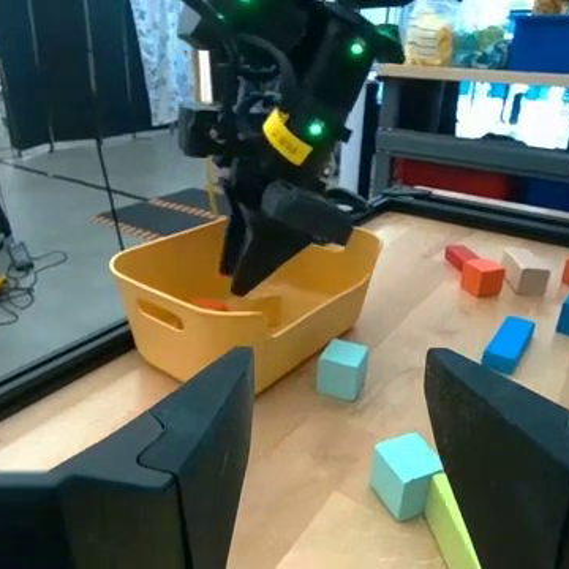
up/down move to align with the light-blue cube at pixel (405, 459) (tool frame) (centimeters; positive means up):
-12.4
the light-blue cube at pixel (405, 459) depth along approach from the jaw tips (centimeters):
13.2
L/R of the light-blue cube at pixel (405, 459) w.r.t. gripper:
right
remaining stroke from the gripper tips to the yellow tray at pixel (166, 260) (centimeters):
31.1
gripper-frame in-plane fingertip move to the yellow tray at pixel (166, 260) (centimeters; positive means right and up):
(-11.5, -6.6)
